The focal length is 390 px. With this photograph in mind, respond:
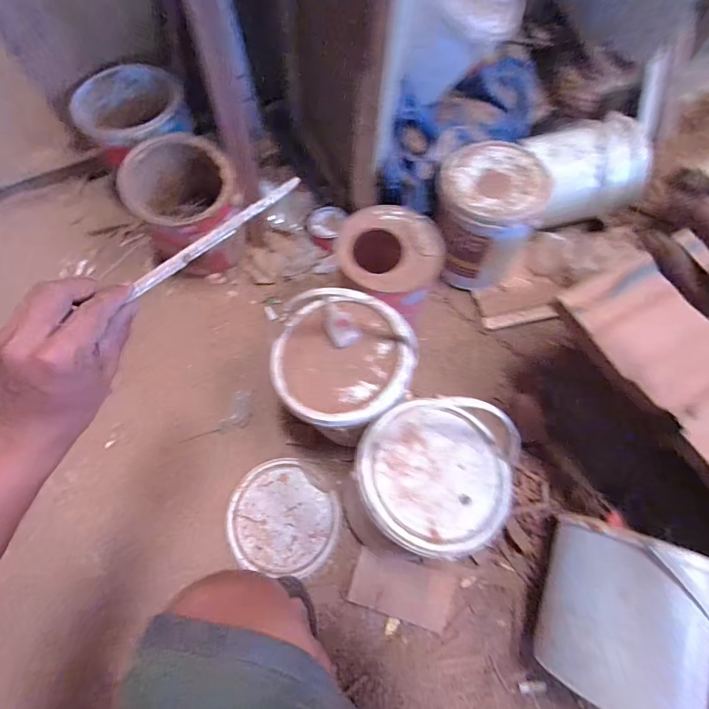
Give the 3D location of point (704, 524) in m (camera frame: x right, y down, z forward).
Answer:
(0.444, 0.216, 0.489)

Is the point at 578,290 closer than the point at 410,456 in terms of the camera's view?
No

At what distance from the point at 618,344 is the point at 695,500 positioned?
217 millimetres

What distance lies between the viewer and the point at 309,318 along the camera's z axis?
53.8 cm

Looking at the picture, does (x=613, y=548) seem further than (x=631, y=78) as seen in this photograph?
No

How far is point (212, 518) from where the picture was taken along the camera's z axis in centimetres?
63.5

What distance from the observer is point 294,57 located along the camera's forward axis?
790 mm

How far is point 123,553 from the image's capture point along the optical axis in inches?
24.10

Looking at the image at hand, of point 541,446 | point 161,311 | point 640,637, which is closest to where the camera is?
point 640,637

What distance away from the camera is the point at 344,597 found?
0.580 metres

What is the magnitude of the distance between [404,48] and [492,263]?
36.6 cm

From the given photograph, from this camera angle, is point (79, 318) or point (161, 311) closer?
point (79, 318)

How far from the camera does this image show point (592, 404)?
58.7 centimetres

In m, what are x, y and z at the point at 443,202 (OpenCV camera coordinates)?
(0.154, -0.264, 0.668)

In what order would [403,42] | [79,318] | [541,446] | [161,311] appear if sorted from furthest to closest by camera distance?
[161,311] → [541,446] → [403,42] → [79,318]

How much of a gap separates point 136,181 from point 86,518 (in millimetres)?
566

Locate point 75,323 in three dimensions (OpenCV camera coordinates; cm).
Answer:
(-19.3, -2.2, 26.7)

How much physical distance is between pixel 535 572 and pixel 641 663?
0.557 feet

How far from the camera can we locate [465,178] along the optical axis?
0.654 m

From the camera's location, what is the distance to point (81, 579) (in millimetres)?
601

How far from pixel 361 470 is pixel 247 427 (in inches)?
12.82

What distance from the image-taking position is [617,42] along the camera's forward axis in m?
0.745

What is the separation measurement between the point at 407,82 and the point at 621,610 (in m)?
0.748
